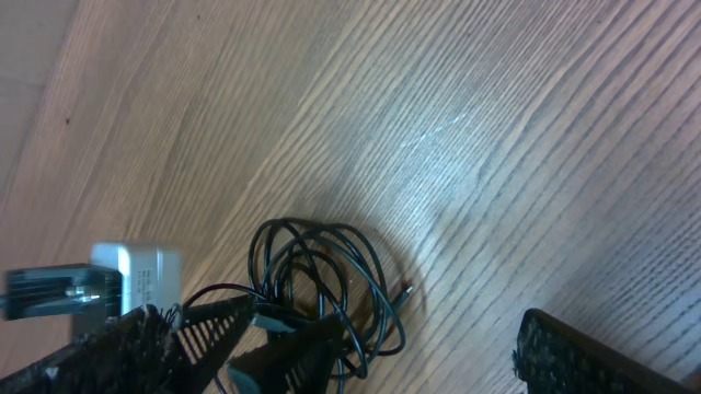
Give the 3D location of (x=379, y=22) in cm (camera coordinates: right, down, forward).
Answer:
(2.7, -14.6, 29.9)

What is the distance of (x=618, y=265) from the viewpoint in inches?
9.25

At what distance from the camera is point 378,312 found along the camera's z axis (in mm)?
301

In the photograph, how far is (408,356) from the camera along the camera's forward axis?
29.5 cm

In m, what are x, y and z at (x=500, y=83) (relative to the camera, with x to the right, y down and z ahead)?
(0.113, -0.083, 0.263)

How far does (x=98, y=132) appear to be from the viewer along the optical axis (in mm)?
454

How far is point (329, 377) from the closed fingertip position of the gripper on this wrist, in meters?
0.12

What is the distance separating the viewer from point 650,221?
22.8cm

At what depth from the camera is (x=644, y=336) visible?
23.0 centimetres

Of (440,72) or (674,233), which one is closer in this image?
(674,233)

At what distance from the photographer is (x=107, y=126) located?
0.45 metres

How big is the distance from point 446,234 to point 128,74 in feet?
1.36

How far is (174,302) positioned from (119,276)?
0.03 metres

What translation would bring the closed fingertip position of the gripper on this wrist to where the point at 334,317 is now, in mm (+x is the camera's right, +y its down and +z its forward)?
(-8, 39, 120)

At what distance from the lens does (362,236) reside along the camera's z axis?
0.31 metres

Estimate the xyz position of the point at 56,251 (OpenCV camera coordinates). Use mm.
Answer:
(-411, 79, 497)

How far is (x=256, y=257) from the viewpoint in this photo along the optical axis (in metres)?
0.36

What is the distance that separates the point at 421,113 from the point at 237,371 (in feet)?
0.73

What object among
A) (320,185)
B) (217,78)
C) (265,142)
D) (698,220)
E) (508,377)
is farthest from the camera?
(217,78)

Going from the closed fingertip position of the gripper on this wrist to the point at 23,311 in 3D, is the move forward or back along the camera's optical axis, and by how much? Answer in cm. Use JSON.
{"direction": "forward", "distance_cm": 4.9}

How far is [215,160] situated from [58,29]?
0.32 metres

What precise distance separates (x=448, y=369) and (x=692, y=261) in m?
0.18

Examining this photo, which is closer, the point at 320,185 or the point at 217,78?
the point at 320,185

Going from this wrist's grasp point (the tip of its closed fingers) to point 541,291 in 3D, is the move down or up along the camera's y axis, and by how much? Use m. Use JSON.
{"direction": "down", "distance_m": 0.035}

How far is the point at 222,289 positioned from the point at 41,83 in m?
0.41

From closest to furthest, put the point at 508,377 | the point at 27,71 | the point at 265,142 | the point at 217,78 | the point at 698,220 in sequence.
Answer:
the point at 698,220 → the point at 508,377 → the point at 265,142 → the point at 217,78 → the point at 27,71

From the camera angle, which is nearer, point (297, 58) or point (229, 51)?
point (297, 58)
